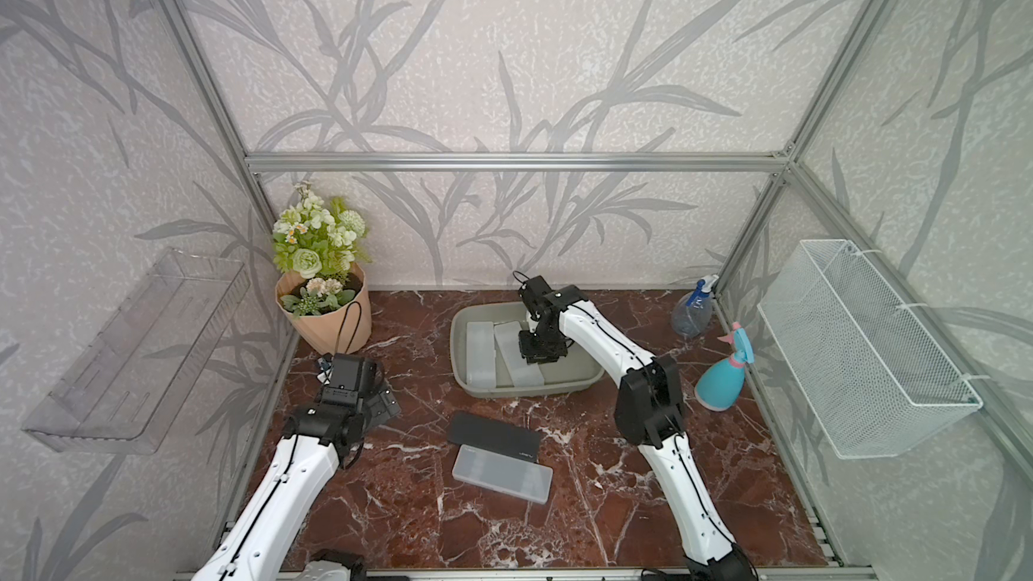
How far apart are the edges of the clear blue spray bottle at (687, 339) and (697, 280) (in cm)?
17.9
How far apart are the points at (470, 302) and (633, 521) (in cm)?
66.8
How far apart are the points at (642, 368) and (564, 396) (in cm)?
37.5
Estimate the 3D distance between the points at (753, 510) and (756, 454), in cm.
12.6
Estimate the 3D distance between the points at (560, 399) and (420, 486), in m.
0.36
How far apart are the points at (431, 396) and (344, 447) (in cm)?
45.5
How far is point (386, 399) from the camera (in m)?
0.76
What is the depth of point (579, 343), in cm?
77.2
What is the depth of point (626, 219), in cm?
111.4
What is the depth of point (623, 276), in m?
1.26
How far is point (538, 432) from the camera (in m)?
0.96
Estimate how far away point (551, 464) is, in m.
0.91
